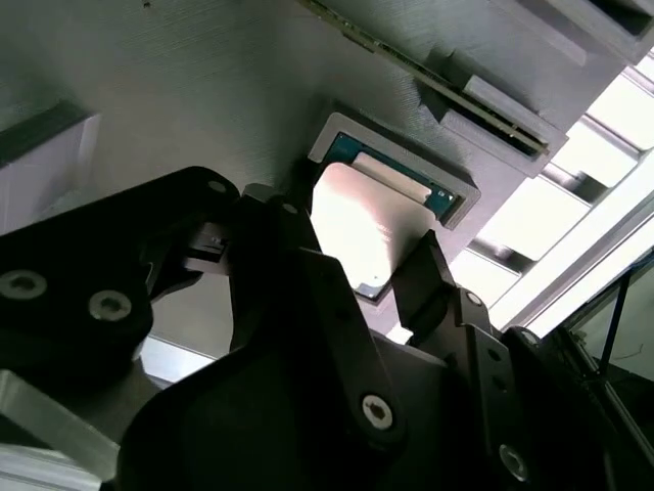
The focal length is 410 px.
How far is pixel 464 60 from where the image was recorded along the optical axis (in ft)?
0.401

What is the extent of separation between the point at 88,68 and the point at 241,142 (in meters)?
0.052

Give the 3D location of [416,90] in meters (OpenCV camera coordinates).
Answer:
(0.029, -0.048, 0.127)

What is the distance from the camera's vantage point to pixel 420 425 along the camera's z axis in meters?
0.073

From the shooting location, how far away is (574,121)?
13.2 centimetres

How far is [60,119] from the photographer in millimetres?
127

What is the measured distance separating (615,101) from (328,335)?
0.132 metres

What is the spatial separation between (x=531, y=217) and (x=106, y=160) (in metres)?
0.163

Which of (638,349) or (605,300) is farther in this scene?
(638,349)

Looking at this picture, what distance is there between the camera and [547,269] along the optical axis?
6.91 inches

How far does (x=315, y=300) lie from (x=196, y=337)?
0.133 m

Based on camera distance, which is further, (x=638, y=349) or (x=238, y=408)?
(x=638, y=349)

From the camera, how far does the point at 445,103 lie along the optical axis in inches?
4.40

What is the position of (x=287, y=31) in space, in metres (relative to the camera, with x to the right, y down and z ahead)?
(-0.011, -0.063, 0.119)

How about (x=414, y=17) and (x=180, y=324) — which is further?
(x=180, y=324)

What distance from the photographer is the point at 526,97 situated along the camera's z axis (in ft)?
0.420

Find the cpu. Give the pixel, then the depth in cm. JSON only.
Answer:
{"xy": [353, 230], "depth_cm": 14.2}

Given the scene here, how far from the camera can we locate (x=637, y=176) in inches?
5.91
